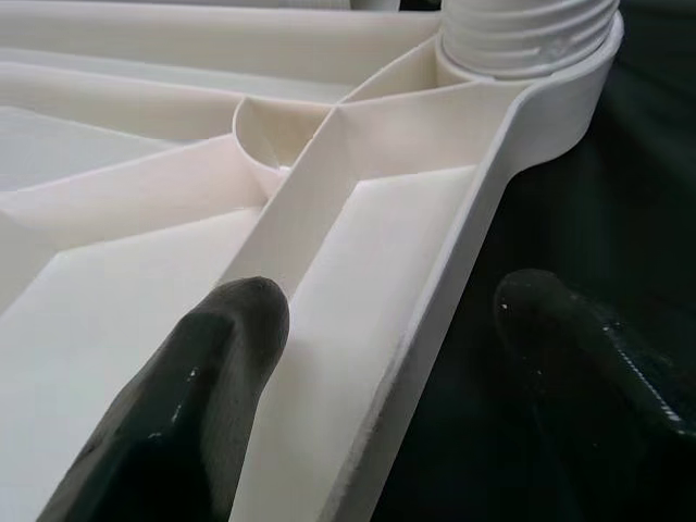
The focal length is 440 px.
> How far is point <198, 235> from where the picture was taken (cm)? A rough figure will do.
Approx. 18cm
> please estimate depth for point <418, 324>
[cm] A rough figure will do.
Approx. 10cm
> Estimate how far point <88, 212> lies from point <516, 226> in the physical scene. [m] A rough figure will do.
Approx. 0.17m
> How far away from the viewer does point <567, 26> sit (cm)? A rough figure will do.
Approx. 13cm
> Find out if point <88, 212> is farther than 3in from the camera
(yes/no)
Yes
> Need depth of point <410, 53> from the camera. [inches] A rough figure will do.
Approx. 7in
